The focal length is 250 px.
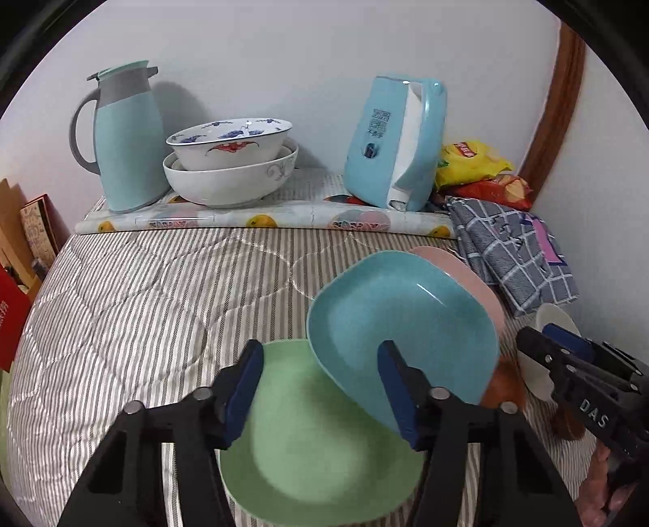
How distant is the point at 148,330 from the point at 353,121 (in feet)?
1.451

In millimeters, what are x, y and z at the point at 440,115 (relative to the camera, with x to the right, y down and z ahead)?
(132, -183, 206)

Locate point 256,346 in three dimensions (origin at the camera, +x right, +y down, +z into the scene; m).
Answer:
(-0.028, 0.029, 0.106)

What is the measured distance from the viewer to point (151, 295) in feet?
0.733

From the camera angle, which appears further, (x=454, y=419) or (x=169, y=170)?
(x=169, y=170)

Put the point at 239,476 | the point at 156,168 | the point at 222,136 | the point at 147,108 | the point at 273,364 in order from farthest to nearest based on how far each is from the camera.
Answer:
the point at 222,136
the point at 156,168
the point at 147,108
the point at 273,364
the point at 239,476

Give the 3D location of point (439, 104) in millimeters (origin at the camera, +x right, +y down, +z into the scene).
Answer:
(131, -196, 200)

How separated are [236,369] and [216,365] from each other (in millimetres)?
122

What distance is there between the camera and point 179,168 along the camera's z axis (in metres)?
0.266

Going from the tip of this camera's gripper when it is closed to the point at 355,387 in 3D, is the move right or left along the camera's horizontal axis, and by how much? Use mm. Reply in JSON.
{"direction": "right", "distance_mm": 23}

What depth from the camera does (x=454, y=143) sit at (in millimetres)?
414

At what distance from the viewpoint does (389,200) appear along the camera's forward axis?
326 mm

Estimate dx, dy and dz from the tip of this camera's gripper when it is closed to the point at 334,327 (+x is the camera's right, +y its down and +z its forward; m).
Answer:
(0.010, -0.001, 0.053)

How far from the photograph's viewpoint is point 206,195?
261 mm

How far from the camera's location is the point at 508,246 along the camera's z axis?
0.289m

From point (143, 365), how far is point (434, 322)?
0.262 meters

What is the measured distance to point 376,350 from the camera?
0.180 metres

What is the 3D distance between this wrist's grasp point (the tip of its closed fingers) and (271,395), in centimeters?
8.2

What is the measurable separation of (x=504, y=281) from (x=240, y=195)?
0.337m

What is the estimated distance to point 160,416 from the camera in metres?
0.065

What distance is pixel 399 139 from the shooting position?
267 mm

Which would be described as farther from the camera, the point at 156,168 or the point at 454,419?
the point at 156,168

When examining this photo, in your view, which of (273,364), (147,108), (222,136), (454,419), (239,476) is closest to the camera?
(454,419)

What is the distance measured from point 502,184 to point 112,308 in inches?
23.48

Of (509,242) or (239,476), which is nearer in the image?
(239,476)

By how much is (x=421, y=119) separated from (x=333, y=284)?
0.688 ft

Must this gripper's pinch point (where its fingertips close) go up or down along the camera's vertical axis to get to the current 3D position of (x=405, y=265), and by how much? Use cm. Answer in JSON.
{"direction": "up", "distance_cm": 4.9}
